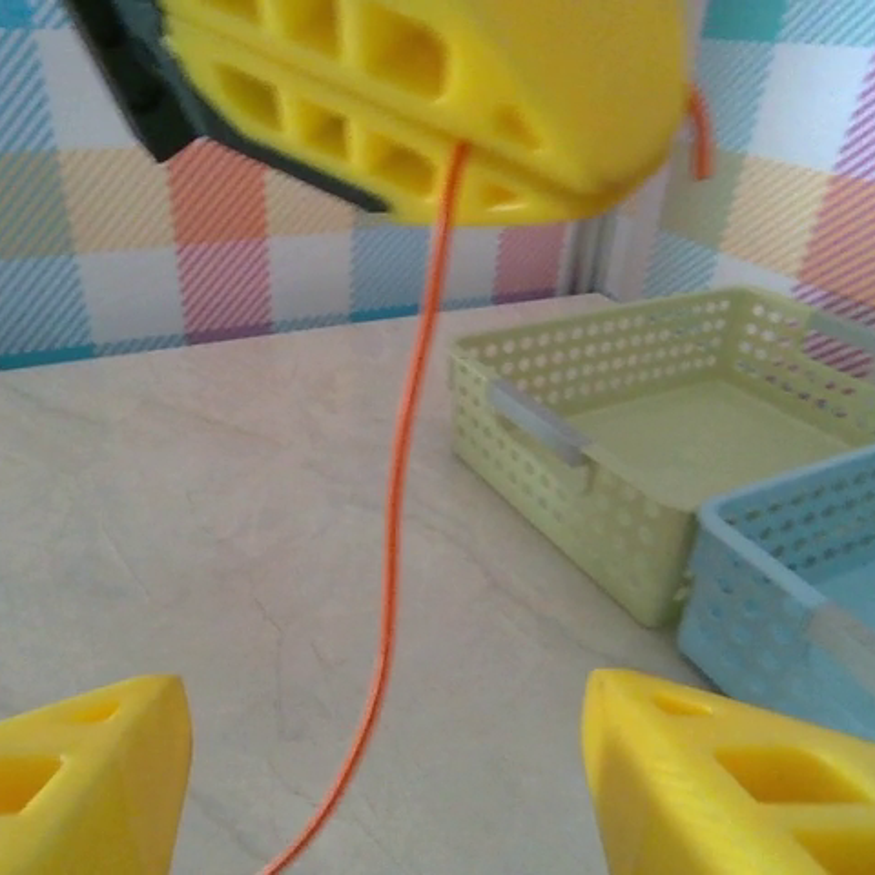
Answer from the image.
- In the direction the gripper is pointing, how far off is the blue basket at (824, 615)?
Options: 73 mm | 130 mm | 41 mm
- 130 mm
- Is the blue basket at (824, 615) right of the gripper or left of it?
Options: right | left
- right
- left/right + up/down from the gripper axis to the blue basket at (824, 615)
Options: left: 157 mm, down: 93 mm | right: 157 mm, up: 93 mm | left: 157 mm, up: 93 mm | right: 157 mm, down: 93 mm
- right: 157 mm, down: 93 mm
